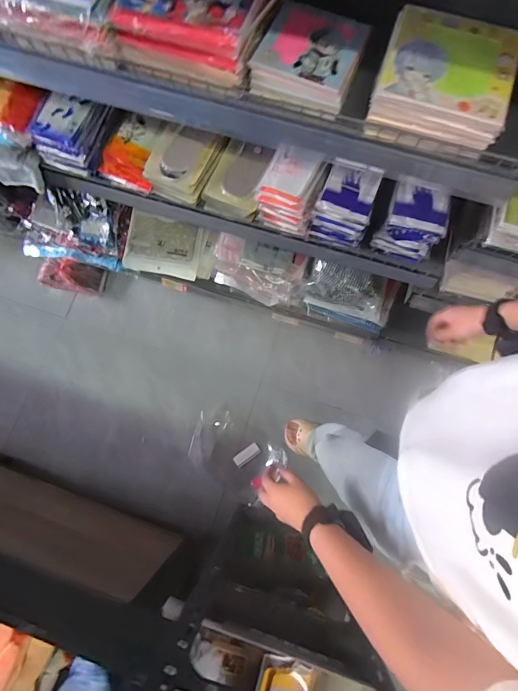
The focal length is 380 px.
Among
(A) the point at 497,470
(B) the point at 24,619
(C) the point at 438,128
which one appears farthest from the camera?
(C) the point at 438,128

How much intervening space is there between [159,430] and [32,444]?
0.419 m

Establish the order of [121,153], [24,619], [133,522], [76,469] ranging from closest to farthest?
[24,619]
[121,153]
[133,522]
[76,469]

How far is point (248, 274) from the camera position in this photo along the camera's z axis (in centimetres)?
110.9

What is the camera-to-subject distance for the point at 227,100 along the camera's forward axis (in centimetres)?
59.0

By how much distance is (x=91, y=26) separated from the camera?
0.537 meters

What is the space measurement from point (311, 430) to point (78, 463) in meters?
0.804

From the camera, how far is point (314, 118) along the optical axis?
0.574 m

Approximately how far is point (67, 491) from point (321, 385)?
0.920m

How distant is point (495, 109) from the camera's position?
0.490 metres

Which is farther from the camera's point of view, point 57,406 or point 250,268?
point 57,406

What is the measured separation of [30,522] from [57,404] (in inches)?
20.90

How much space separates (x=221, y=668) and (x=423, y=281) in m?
0.783

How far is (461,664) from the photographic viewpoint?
0.249 metres

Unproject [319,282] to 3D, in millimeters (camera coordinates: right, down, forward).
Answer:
(178, -185, 1102)

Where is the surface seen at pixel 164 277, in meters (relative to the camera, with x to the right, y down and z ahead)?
(-0.311, -0.224, 1.242)

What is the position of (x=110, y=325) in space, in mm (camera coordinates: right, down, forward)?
(-561, -75, 1430)

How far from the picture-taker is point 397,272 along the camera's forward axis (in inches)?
31.53

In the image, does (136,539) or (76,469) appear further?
(76,469)

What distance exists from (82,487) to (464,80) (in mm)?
1395

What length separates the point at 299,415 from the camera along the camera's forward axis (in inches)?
54.12

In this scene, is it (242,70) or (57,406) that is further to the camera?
(57,406)

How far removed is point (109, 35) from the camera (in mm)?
551
